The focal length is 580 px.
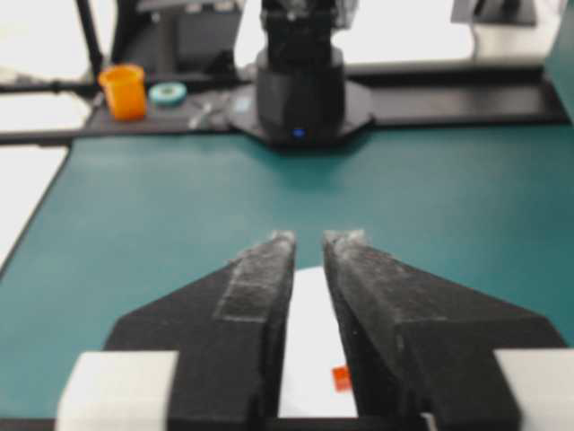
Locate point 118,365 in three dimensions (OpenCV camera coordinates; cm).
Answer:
(-2.2, 1.9, 7.8)

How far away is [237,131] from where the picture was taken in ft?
2.570

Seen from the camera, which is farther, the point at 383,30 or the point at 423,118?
the point at 383,30

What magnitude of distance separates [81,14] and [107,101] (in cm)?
12.4

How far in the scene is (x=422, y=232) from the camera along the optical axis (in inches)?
24.28

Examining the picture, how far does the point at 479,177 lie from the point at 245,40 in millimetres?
504

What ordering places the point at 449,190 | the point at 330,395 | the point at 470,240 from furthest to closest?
the point at 449,190 → the point at 470,240 → the point at 330,395

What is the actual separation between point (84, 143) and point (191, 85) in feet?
0.588

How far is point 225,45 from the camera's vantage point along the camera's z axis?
1363mm

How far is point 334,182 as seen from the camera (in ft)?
2.274

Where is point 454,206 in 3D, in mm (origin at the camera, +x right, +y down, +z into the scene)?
(190, -19, 649)

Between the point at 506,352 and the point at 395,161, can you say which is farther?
the point at 395,161

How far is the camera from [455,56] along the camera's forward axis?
0.964 m

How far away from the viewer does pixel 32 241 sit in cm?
62.0

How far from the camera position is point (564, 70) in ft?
2.364

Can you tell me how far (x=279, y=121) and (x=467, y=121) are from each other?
264 millimetres

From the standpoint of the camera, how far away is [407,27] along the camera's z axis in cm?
107.4

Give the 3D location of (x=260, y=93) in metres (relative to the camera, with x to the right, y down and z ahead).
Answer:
(-0.029, -0.162, 0.727)

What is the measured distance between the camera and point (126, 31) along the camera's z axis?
1362 mm

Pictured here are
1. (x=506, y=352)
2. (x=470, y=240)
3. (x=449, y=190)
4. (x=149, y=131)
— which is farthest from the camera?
(x=149, y=131)

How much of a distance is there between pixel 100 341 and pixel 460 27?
34.28 inches

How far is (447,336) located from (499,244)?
0.550 metres

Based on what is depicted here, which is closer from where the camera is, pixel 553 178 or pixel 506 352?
pixel 506 352
